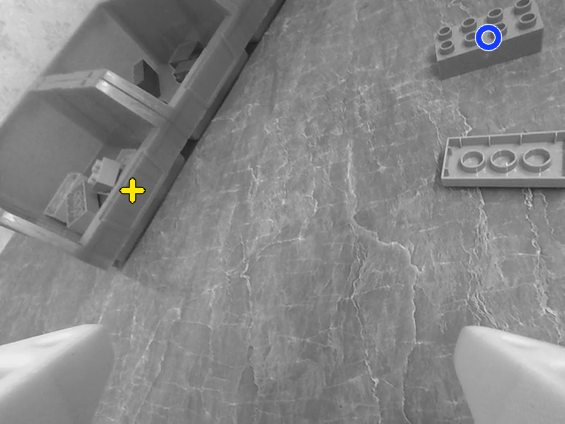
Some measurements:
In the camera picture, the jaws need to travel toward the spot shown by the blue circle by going up.
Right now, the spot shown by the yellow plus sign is twenty-seven centimetres from the gripper tips.
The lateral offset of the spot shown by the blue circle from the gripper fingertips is fourteen centimetres to the right.
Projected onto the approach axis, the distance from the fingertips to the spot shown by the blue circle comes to twenty centimetres.
